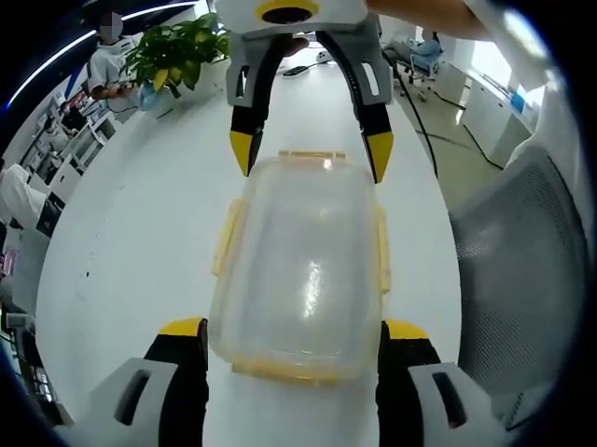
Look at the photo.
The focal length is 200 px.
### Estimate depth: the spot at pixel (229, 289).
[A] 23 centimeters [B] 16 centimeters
[B] 16 centimeters

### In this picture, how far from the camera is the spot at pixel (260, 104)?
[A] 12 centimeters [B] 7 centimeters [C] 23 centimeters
[A] 12 centimeters

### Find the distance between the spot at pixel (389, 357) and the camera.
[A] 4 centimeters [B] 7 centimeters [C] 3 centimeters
[B] 7 centimeters

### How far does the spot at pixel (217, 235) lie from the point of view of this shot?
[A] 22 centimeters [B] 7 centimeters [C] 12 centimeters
[A] 22 centimeters

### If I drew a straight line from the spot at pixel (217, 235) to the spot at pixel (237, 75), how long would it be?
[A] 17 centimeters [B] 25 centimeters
[A] 17 centimeters

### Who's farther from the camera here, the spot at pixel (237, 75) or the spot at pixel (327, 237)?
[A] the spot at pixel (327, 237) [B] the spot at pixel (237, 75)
[A] the spot at pixel (327, 237)

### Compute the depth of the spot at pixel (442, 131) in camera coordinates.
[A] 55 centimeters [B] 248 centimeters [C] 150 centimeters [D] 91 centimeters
[C] 150 centimeters

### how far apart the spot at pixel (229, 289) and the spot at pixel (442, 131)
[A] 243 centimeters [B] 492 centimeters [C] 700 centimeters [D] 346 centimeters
[A] 243 centimeters

